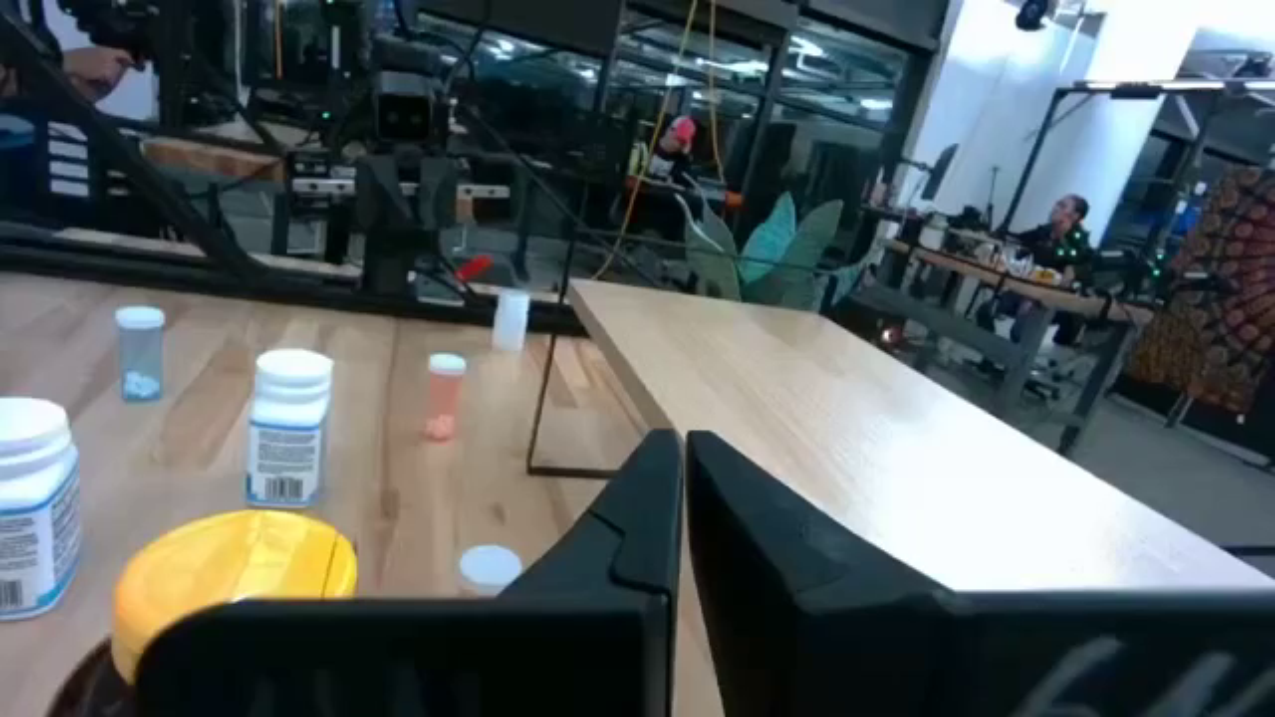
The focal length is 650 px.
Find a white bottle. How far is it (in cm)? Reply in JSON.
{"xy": [36, 449], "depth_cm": 25.7}
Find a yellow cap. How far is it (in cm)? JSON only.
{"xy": [250, 554], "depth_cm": 14.6}
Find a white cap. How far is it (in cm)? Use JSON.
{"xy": [134, 317], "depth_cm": 43.5}
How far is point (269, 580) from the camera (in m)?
0.140
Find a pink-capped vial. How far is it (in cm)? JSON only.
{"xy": [445, 361], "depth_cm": 47.7}
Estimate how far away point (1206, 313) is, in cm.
368.3
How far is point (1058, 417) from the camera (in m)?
3.462
